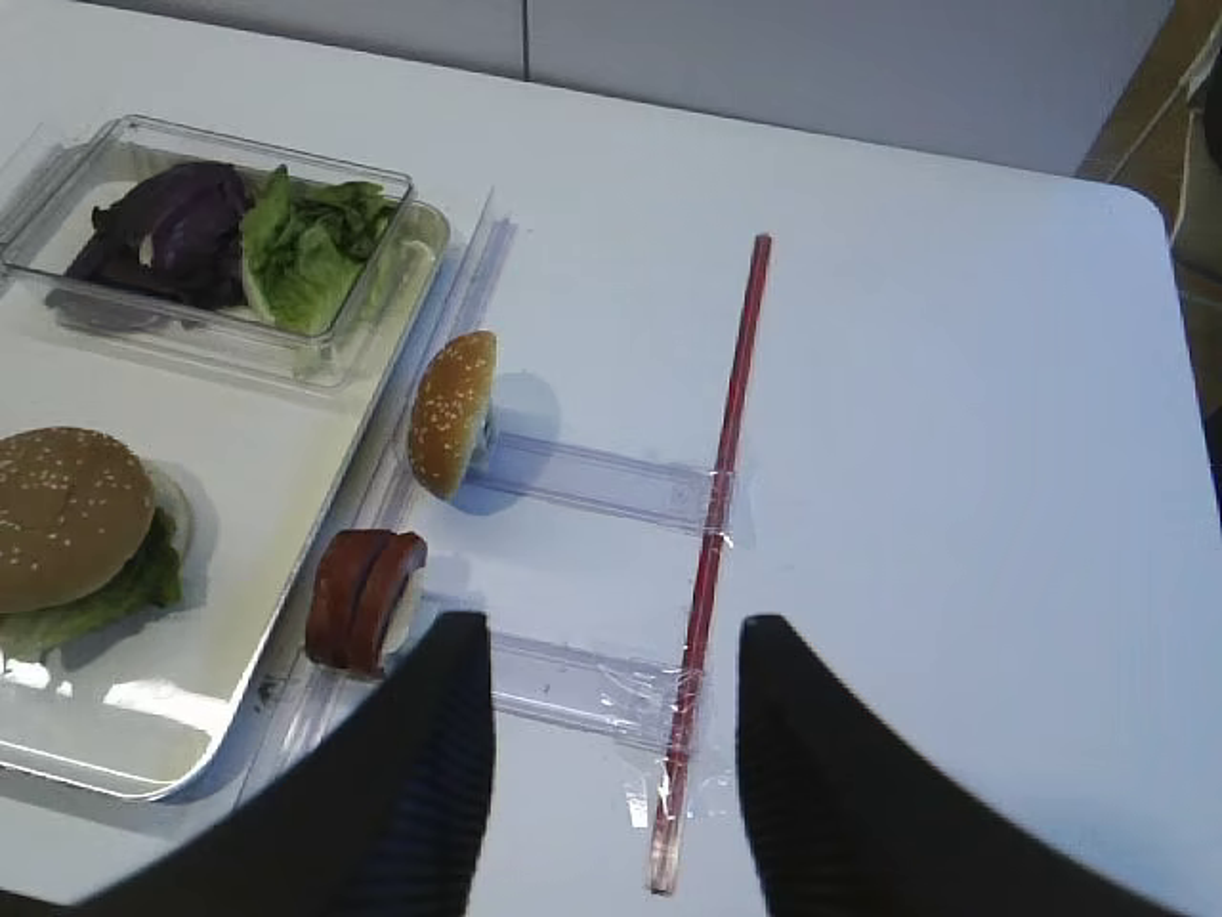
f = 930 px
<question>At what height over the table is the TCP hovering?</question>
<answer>31.6cm</answer>
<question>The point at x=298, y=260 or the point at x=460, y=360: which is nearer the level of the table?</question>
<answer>the point at x=298, y=260</answer>
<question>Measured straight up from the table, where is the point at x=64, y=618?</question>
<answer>2.7cm</answer>
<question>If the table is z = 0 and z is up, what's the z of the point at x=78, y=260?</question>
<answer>1.7cm</answer>
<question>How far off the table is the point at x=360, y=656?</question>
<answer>4.5cm</answer>
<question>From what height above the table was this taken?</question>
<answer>43.2cm</answer>
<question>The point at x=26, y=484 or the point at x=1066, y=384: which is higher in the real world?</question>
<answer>the point at x=26, y=484</answer>
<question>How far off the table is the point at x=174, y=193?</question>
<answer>4.2cm</answer>
